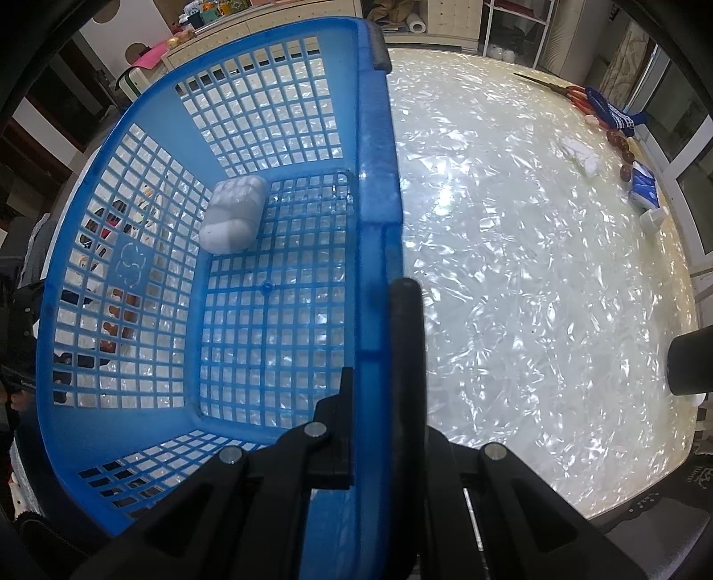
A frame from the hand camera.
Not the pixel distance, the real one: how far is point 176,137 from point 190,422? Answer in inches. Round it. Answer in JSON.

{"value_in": 9}

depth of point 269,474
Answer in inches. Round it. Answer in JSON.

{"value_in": 2}

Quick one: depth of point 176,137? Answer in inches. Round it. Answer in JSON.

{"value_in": 6}

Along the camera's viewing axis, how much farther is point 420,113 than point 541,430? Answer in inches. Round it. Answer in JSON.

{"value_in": 3}

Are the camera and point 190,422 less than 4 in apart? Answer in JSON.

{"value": false}

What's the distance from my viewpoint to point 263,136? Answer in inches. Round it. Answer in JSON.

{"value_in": 7}

